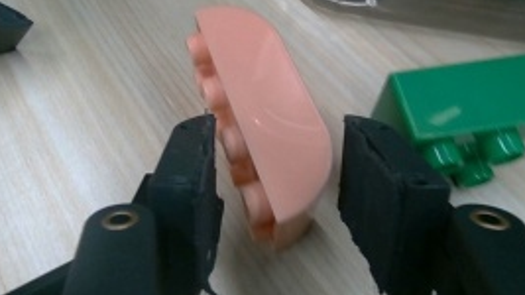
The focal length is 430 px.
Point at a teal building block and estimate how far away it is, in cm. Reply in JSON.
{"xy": [459, 107], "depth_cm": 10.2}
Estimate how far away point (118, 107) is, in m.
0.143
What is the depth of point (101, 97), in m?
0.146
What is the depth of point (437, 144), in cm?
10.1
